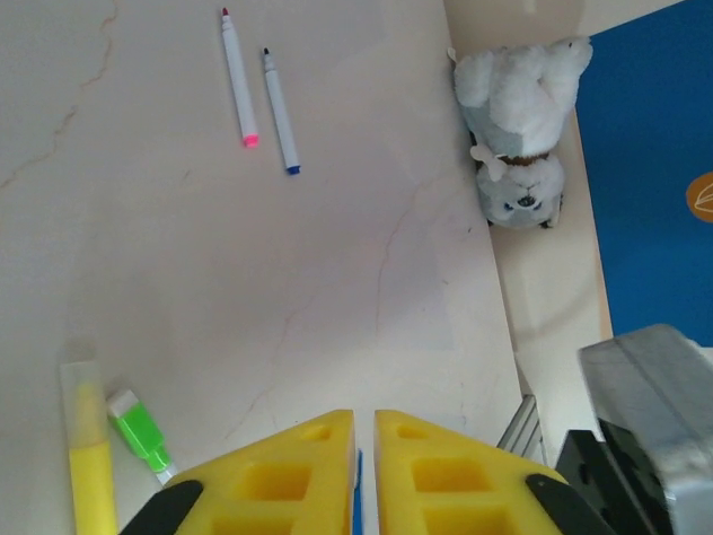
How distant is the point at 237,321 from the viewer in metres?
0.263

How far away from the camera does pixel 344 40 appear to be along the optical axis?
387 millimetres

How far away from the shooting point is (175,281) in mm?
234

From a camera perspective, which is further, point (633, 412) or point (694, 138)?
point (694, 138)

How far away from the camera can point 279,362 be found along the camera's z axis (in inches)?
11.23

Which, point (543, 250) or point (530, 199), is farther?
point (543, 250)

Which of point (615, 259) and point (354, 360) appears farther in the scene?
point (615, 259)

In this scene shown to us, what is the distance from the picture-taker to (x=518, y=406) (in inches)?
24.89

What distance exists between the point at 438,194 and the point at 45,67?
38.3 cm

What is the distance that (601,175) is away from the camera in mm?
572

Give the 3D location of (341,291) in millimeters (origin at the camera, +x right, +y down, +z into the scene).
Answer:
(-12, 19, 343)

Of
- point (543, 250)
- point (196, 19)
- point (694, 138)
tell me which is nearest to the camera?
point (196, 19)

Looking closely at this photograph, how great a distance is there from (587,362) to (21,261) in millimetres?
210

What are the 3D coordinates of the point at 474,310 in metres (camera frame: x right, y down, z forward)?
(0.145, 0.053, 0.544)

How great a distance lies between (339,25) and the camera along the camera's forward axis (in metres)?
0.384

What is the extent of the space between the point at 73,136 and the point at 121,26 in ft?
0.225

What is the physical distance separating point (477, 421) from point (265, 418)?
0.327 m

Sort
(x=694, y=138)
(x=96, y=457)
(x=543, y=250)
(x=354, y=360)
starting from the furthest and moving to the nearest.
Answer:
(x=543, y=250), (x=694, y=138), (x=354, y=360), (x=96, y=457)

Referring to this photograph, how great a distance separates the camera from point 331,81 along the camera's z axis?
36.5 cm

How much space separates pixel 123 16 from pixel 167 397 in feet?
0.648

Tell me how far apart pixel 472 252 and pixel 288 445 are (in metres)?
0.514

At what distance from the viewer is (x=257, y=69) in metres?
0.300

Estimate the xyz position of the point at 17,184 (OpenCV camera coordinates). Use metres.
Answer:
(-0.141, -0.034, 0.183)
